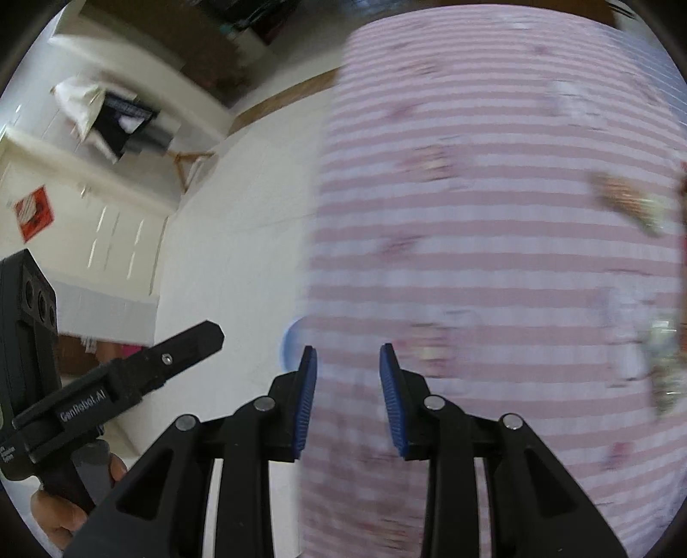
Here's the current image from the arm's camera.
[request] For my depth test, please say which of the spot at pixel [188, 352] and the spot at pixel [383, 324] is the farther object.
[reply] The spot at pixel [383, 324]
[request] Could you estimate how far the spot at pixel [458, 403] is from the camera? No need to be exact. Spell it out.
[reply] Sixteen centimetres
[request] the depth at the spot at pixel [183, 316]? No need to be exact. Spell it out.
[reply] One hundred fifty-four centimetres
[request] How far back from the lens is the spot at pixel [542, 427]? No need to be exact. Spell it out.
[reply] Twelve centimetres
[request] Measure how far the spot at pixel [183, 316] and the spot at pixel [383, 324] are from each other. No need to be exact. Spell it out.
[reply] One hundred seventy-seven centimetres
[request] Tell me: the spot at pixel [395, 281] or the spot at pixel [231, 106], which is nearer the camera?
[reply] The spot at pixel [395, 281]
[request] What is the true 3D distance from the spot at pixel [458, 403] to the spot at pixel [395, 281]? No need to be exact. Spell it out.
[reply] Ten centimetres
[request] How far apart are the spot at pixel [188, 352] and the spot at pixel [542, 427] in real space, point to point? No need to be exact. Spell it out.
[reply] Twenty-two centimetres
